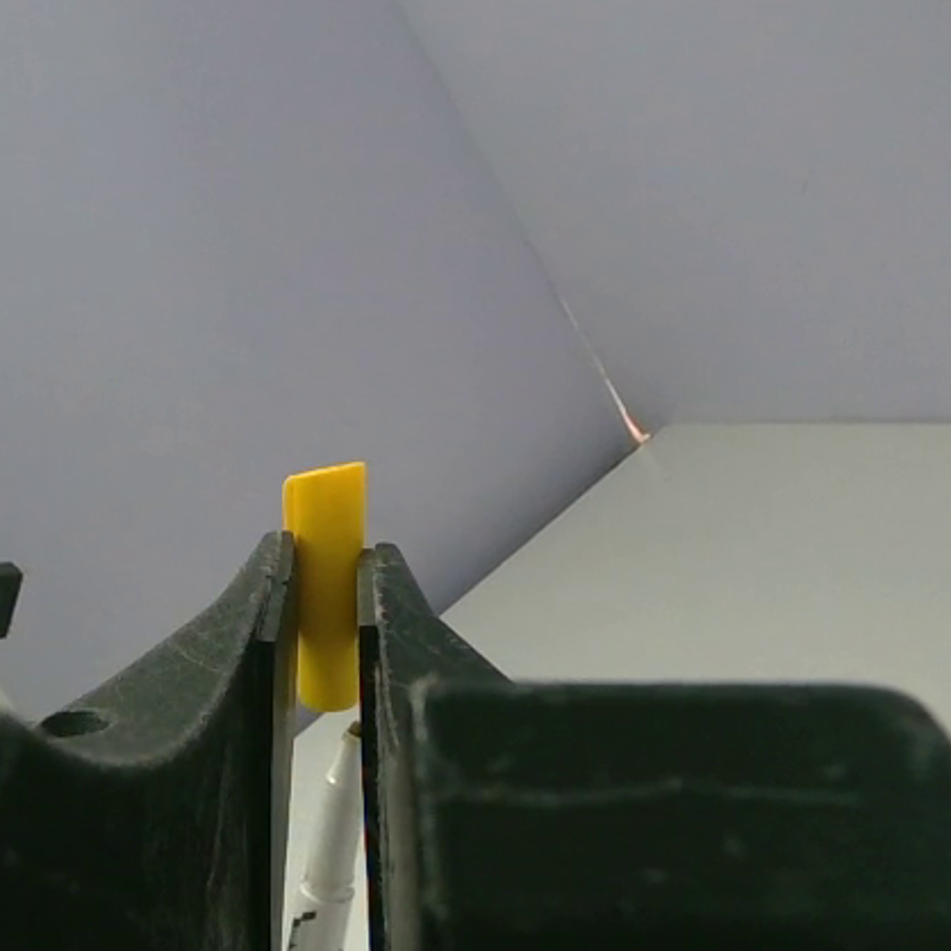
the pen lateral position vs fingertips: Left by 5 millimetres.
